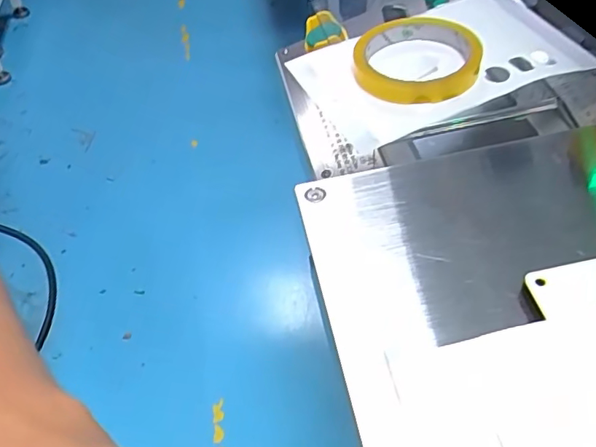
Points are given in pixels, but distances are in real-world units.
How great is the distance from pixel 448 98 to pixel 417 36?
88mm

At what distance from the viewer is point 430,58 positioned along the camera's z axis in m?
0.432

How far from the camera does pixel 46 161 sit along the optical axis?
2.032 metres

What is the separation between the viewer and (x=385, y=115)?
0.422m

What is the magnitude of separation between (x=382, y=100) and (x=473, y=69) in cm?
6.7

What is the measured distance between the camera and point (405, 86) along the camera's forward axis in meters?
0.394

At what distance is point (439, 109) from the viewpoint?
400mm

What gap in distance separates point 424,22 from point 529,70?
99 mm

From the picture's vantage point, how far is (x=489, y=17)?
0.519 meters

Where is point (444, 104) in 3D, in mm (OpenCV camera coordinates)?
(107, -87, 397)

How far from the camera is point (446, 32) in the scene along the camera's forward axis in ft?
1.446

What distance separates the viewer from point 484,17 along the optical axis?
1.706ft

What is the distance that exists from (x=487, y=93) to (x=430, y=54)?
0.064m

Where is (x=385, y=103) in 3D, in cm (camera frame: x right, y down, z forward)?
(6.5, -9.1, 40.8)

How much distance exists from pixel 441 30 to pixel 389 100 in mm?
95

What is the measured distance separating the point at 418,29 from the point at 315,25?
0.186 m

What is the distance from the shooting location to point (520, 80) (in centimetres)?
39.9

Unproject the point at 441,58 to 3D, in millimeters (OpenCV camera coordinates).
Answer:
(113, -130, 427)
